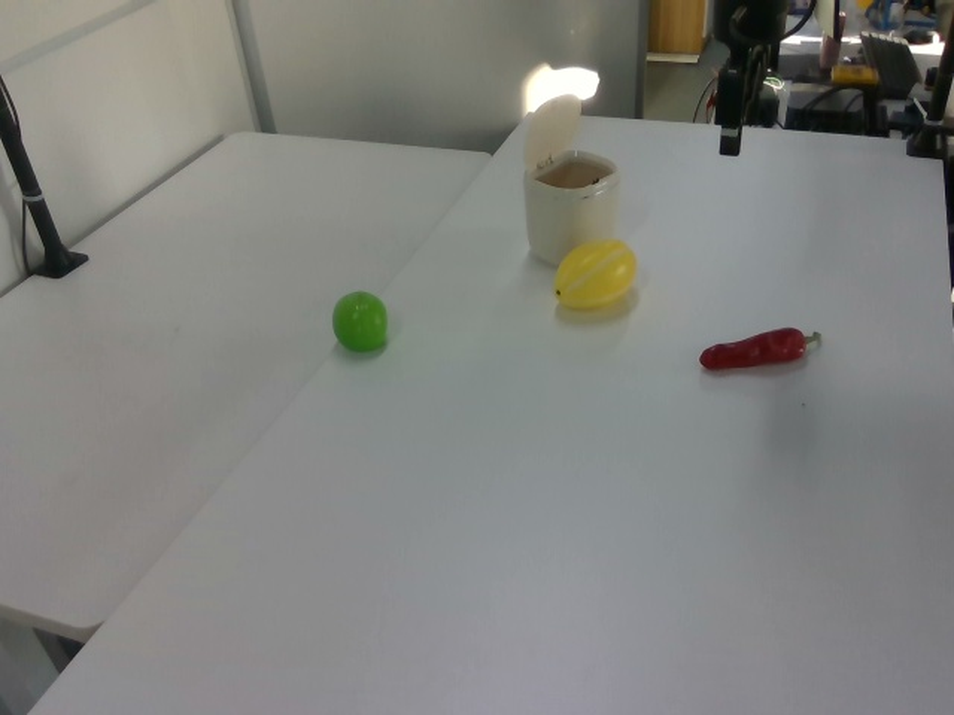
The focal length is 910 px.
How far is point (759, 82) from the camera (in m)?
1.021
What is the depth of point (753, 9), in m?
0.910
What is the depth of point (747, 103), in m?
0.967
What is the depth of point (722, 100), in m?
0.947
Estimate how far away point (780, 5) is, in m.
0.913
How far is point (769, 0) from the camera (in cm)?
91.4
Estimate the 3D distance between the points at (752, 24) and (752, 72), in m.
0.057
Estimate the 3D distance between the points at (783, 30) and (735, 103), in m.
0.088
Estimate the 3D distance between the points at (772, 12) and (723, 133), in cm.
13.0
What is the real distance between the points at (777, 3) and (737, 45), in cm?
5.3
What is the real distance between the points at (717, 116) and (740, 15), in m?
0.101
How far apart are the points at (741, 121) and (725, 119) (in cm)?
1.7
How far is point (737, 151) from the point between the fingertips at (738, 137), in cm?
4.7
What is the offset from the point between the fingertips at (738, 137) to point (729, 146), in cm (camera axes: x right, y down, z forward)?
-2.2, 2.0, -4.3
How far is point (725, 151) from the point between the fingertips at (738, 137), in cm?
5.3
